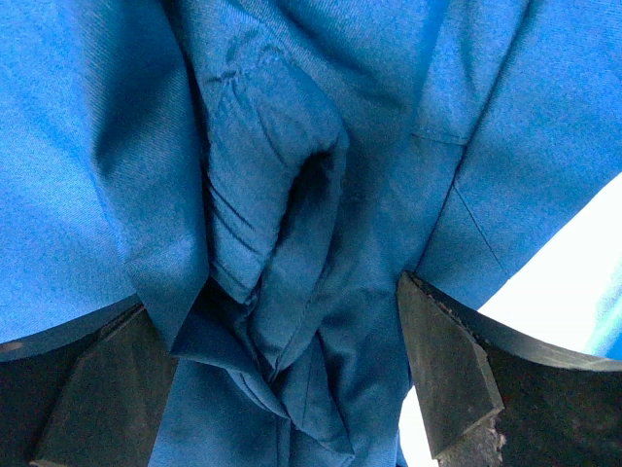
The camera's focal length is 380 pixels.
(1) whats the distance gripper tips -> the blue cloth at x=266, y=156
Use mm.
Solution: About 59mm
